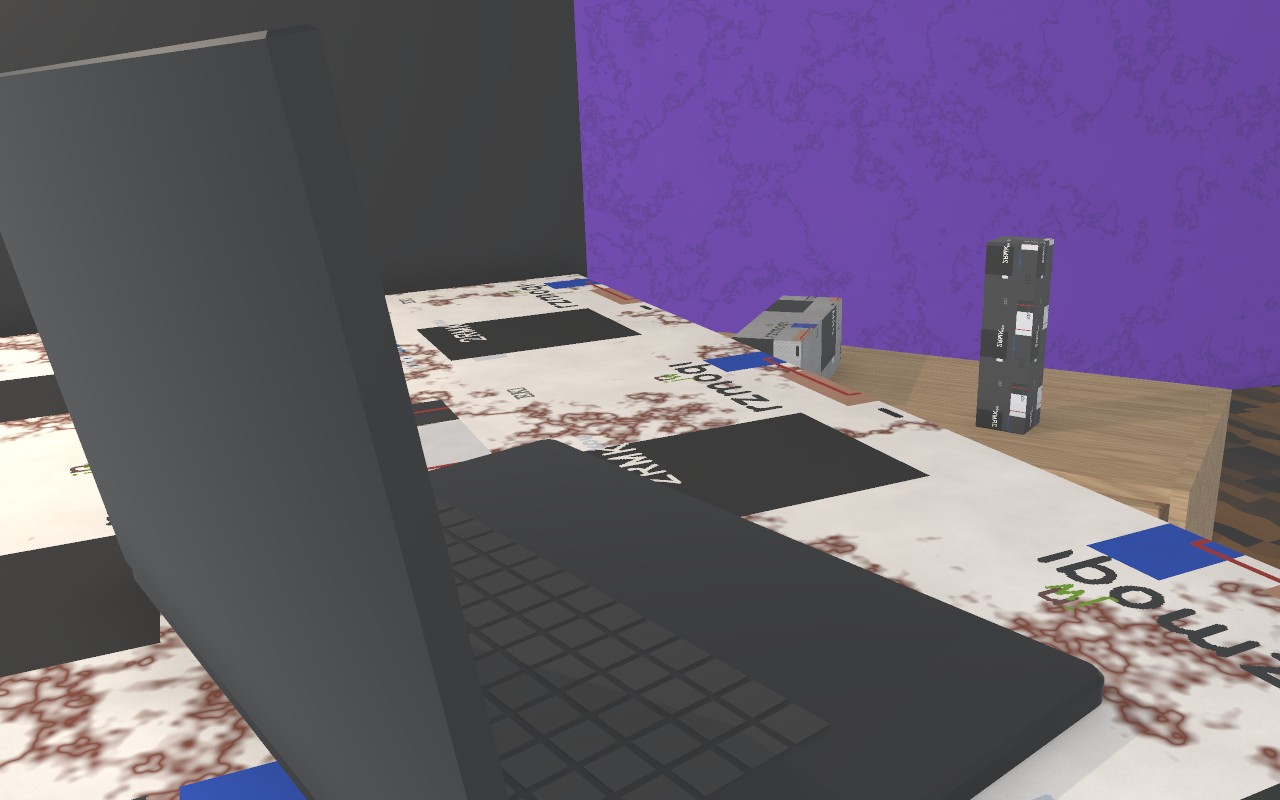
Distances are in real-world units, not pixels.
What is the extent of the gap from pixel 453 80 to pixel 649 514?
74.4 centimetres

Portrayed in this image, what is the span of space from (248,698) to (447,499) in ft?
0.64

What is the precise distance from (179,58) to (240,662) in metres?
0.22

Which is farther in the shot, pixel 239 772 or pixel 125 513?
pixel 125 513

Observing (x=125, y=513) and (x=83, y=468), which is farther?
(x=83, y=468)

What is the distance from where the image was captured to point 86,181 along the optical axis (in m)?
0.27

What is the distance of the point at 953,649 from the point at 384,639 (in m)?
0.25

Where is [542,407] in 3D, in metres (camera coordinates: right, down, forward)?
(-0.067, 0.005, 0.724)

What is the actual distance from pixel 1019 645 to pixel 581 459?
0.27 m

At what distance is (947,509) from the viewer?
53.3cm

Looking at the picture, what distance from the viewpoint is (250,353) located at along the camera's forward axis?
205mm

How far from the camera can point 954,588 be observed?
45.2cm

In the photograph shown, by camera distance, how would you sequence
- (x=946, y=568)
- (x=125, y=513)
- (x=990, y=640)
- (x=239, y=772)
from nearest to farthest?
(x=239, y=772)
(x=990, y=640)
(x=125, y=513)
(x=946, y=568)

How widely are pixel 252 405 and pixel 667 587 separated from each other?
0.25 m

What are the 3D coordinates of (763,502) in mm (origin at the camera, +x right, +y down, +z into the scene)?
(65, 54, 550)

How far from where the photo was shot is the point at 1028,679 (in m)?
0.36

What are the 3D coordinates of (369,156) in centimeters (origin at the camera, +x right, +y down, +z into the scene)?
(-28.1, -25.3, 109.3)

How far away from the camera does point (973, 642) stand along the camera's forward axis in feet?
1.26

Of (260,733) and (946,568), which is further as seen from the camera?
(946,568)

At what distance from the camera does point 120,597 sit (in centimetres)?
47.1

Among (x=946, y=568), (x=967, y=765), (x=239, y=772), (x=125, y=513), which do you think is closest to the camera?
(x=967, y=765)

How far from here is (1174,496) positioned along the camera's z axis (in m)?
0.83

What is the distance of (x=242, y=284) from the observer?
193 mm
